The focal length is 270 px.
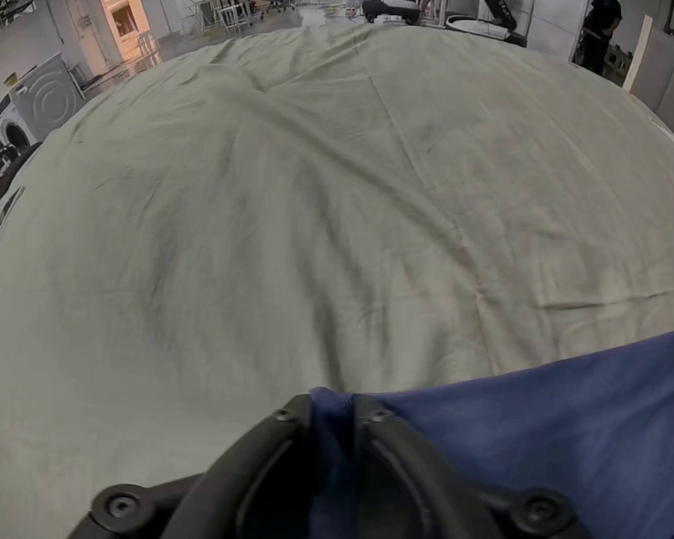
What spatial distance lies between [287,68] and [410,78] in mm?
161

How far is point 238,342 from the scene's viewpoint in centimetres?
11.5

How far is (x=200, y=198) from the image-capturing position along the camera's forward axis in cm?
16.7

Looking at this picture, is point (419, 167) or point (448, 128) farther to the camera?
point (448, 128)

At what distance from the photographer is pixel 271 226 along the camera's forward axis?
0.149 m

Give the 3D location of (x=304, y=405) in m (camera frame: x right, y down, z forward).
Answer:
(-0.012, 0.052, 0.095)

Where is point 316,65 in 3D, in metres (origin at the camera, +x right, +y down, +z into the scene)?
(-0.026, -0.272, 0.299)

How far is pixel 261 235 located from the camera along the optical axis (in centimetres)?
14.6

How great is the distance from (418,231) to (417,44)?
0.452 metres

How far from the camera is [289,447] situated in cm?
7.0

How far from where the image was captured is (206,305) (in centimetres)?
12.6

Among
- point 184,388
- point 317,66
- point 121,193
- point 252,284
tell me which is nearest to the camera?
point 184,388

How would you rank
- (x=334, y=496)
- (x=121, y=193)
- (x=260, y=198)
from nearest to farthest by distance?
(x=334, y=496)
(x=260, y=198)
(x=121, y=193)

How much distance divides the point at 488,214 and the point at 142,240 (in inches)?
8.70

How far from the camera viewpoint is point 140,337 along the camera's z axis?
11.7 cm

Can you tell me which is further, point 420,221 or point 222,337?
point 420,221

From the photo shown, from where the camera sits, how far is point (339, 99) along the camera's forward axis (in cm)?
23.1

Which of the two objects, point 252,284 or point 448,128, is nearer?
point 252,284

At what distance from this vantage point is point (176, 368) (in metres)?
0.109

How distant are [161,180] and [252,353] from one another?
0.168m

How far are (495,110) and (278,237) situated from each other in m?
0.259

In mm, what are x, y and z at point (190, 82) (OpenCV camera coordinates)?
(-229, -298, 327)

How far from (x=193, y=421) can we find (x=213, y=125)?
0.812 ft
